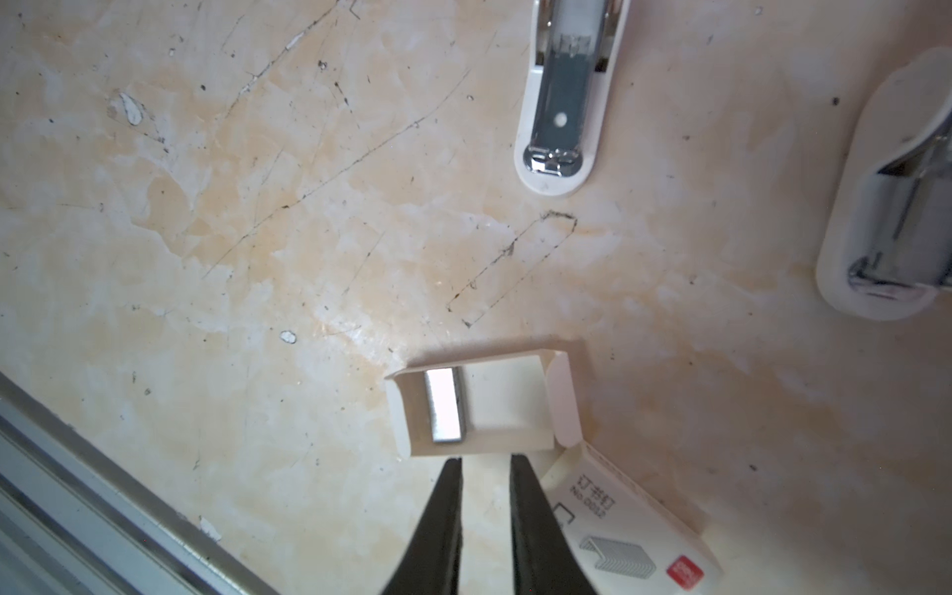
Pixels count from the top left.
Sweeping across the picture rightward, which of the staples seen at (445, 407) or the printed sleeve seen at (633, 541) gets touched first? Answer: The staples.
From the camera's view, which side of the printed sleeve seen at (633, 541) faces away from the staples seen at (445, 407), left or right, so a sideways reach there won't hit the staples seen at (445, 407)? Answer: Right.
